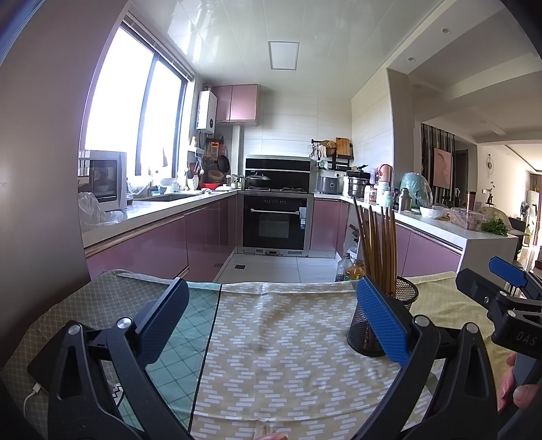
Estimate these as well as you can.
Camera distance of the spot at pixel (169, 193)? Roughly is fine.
173 centimetres
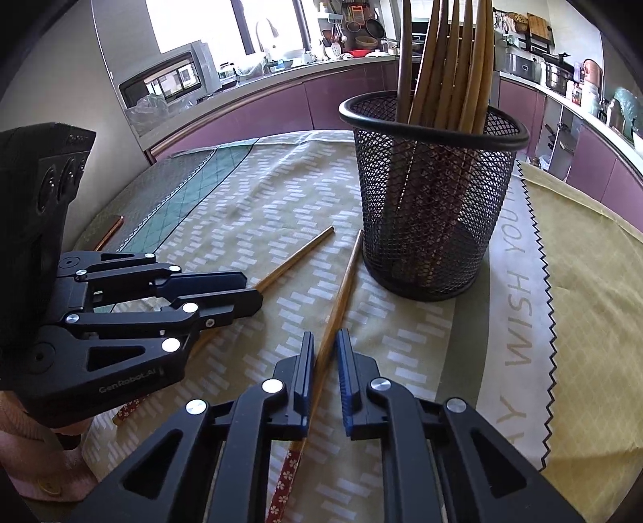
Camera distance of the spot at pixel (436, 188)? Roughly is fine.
8 centimetres
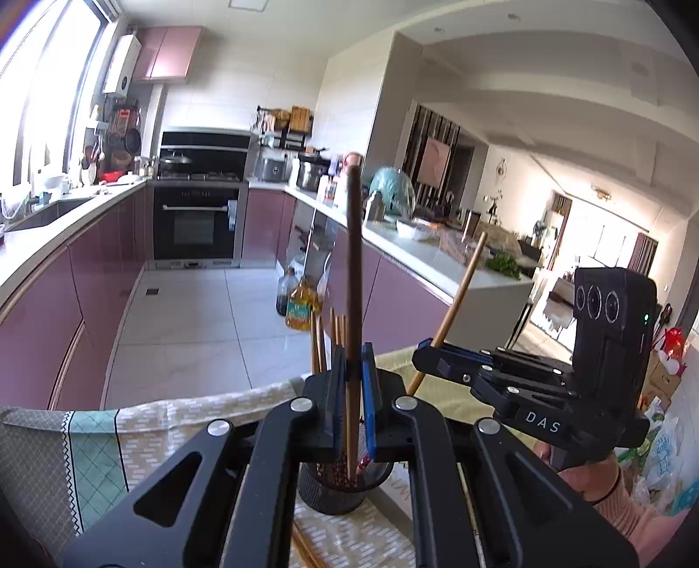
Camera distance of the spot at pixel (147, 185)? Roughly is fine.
159 centimetres
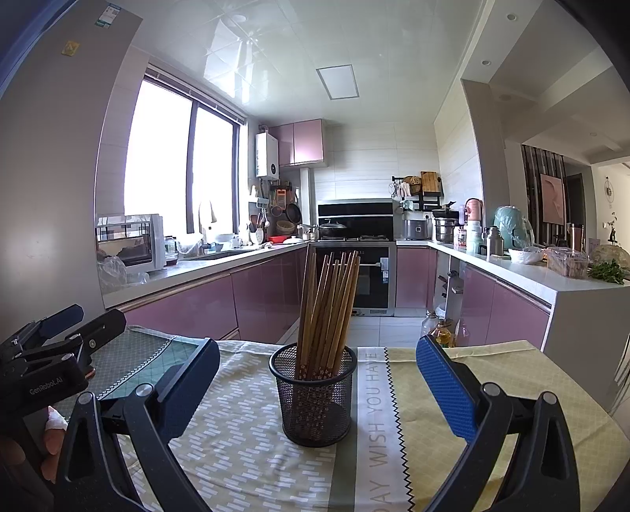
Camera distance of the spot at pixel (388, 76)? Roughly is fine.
153 centimetres
